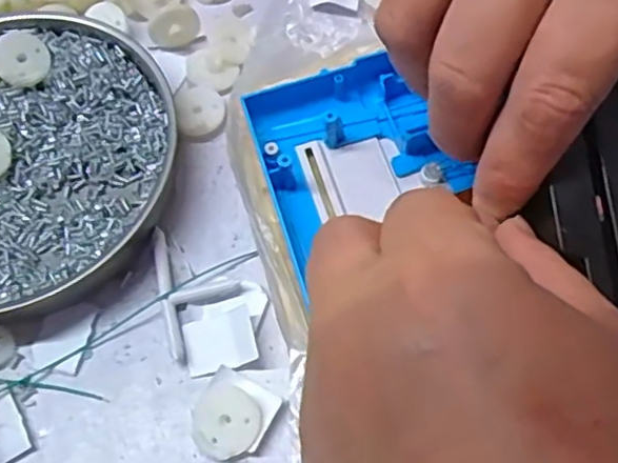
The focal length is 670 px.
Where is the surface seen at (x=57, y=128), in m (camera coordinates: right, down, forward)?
(-0.108, -0.044, 0.283)

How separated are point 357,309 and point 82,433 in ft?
0.477

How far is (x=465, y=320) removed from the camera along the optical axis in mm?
124

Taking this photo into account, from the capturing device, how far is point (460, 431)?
118 mm

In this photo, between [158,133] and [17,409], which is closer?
[17,409]

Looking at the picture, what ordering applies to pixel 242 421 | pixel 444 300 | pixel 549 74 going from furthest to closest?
pixel 242 421, pixel 549 74, pixel 444 300

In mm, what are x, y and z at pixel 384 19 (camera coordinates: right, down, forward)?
(20, -56, 178)

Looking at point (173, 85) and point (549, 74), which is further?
point (173, 85)

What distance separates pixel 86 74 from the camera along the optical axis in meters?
0.282

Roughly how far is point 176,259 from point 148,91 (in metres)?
0.076

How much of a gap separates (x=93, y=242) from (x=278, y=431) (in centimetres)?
10.4

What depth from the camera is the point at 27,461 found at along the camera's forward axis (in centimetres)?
23.1

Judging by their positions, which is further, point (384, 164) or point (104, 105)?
point (104, 105)

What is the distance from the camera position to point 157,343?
0.814 feet

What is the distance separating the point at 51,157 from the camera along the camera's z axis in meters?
0.279

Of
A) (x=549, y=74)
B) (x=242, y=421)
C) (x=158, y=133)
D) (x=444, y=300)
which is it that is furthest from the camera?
(x=158, y=133)

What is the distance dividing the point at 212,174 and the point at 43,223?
71mm

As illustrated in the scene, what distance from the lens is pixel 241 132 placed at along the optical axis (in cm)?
25.1

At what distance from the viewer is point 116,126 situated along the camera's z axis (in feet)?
0.925

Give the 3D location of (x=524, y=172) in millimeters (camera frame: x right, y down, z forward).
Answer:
(56, -15, 175)

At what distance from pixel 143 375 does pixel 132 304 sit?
2.8 centimetres

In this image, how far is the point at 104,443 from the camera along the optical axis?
0.766 ft

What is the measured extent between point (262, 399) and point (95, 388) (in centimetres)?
6.3
